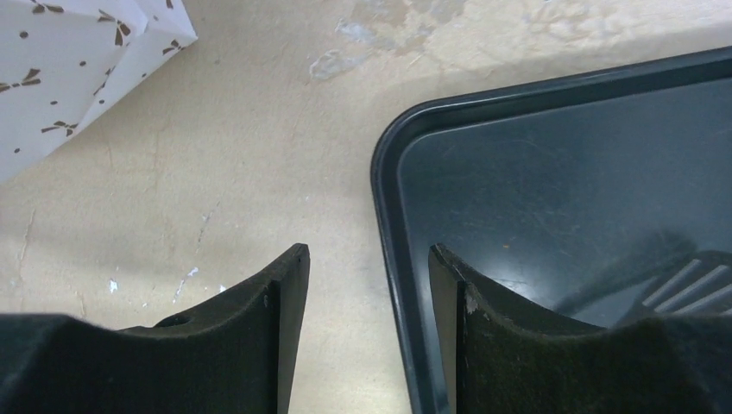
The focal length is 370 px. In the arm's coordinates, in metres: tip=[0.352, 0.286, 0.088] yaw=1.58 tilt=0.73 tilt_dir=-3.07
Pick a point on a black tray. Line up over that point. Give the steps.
Black tray: pixel (560, 174)
Where the gripper would land: (376, 222)
Offset right in the image ~ 0.105 m
Offset up in the image ~ 0.025 m
Image right, in the arm's axes = (cos(yaw), sin(yaw)) = (cos(1.58), sin(1.58)) = (-0.009, 1.000)
Image up, in the arm's axes = (-sin(yaw), cos(yaw)) = (-1.000, -0.009)
Move = offset right * image right + offset up * image up = 0.105 * (-0.009, 1.000) + 0.025 * (-1.000, -0.009) = (-0.026, 0.105) m
Goal = tip + move = (0.352, 0.286) + (-0.026, 0.105) = (0.326, 0.391) m
Length of the move = sqrt((-0.026)**2 + 0.105**2) = 0.108 m
Lined up before the move (within 0.02 m)? 0.108 >= 0.02, so no
